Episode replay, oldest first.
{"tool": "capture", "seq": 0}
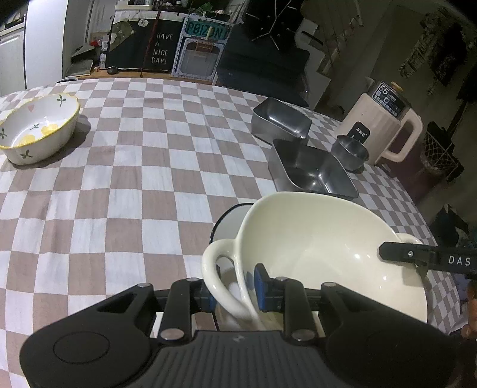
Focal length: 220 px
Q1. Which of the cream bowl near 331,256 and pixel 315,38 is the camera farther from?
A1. Pixel 315,38

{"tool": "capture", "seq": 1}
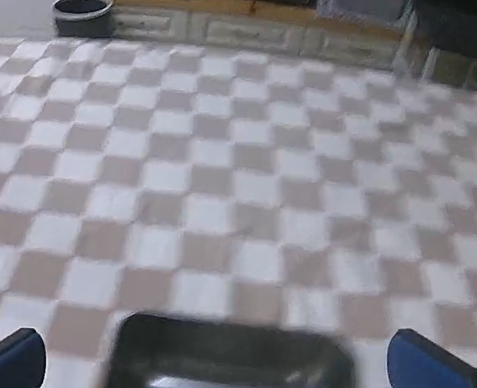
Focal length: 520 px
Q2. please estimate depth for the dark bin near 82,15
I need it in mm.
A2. 1811 mm

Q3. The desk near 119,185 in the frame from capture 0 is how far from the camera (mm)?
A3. 227 mm

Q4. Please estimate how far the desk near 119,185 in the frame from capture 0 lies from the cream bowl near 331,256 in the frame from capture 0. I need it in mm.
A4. 241 mm

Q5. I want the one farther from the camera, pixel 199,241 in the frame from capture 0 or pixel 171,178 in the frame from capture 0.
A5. Pixel 171,178 in the frame from capture 0

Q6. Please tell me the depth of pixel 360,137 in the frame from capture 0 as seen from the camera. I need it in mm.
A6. 468 mm

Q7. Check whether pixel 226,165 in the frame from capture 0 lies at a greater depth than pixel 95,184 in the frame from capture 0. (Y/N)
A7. Y

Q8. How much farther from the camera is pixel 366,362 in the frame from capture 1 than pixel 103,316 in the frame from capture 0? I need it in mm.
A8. 261 mm

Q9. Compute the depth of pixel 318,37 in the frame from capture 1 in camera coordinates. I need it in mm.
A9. 2075 mm

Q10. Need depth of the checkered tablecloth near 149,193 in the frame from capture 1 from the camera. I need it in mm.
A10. 417 mm

